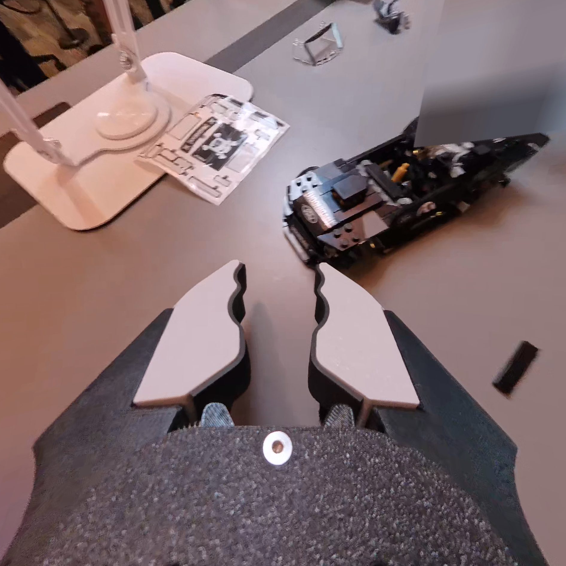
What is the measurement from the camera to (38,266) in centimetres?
19.2

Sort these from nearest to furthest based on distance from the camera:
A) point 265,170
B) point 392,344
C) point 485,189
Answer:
point 392,344 → point 485,189 → point 265,170

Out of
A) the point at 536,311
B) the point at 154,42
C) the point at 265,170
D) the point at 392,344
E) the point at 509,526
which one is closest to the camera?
the point at 509,526

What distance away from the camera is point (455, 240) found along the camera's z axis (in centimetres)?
16.6

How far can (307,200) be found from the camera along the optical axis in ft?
0.506

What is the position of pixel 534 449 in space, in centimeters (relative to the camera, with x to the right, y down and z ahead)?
(12.4, 8.2, 11.9)

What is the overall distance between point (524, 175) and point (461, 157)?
71mm

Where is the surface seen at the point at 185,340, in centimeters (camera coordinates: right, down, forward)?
(-3.2, 1.9, 7.7)

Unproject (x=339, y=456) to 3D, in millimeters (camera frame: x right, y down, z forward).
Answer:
(11, 35, 48)

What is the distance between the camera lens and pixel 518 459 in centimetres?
11.8

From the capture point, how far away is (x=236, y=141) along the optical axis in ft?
0.728

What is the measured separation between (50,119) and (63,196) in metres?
0.139

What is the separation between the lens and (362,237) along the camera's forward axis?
0.143 m

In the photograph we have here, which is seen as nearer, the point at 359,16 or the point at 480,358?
the point at 480,358

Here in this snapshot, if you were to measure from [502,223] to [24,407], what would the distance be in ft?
1.104

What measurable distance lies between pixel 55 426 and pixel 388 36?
1.505ft

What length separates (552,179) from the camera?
6.95 inches

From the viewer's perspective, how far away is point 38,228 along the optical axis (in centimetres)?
20.8

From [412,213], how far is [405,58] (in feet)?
0.725

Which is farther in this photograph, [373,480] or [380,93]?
[380,93]

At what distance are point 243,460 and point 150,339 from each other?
4.9 cm

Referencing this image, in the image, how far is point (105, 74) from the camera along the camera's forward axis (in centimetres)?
29.7

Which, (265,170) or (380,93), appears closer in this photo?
(265,170)
